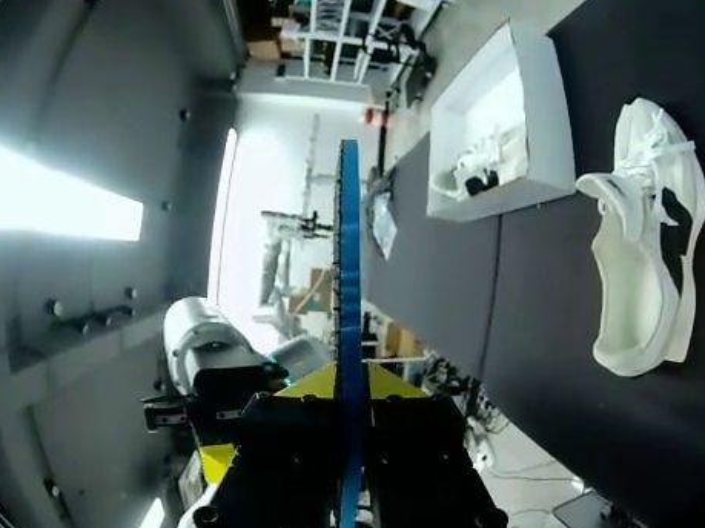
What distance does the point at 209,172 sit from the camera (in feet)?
14.404

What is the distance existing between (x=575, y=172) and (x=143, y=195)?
4.352 metres

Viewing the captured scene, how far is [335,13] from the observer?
286.8 cm

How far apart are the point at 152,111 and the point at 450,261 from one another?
410.7 centimetres

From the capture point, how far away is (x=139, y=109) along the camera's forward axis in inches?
113.71

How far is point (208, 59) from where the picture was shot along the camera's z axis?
3.767 meters

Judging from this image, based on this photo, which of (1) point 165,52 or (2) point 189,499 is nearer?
(1) point 165,52

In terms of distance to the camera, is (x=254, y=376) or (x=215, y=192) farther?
(x=215, y=192)

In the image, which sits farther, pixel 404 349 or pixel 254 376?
pixel 404 349

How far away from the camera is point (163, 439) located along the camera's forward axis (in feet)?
13.297

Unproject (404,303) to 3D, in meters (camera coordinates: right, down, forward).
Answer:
(0.190, 0.144, 1.178)

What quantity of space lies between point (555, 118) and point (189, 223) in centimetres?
487.7

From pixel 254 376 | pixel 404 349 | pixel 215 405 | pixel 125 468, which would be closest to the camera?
pixel 215 405

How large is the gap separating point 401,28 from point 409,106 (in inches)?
43.39

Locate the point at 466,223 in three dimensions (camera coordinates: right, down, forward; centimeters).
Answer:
(27.3, -9.6, 74.7)

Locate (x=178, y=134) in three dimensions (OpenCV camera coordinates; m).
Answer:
(-2.573, -1.885, 4.041)

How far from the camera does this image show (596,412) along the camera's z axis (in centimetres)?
30.0

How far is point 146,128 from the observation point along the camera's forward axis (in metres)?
3.170

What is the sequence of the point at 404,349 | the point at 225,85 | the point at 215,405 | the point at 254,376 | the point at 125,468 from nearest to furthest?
the point at 215,405 → the point at 254,376 → the point at 404,349 → the point at 125,468 → the point at 225,85

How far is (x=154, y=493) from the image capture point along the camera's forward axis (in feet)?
10.936

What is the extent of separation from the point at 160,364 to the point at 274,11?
5.357 m

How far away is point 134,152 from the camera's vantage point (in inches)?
119.89

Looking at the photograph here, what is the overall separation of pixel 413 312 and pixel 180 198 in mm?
4460
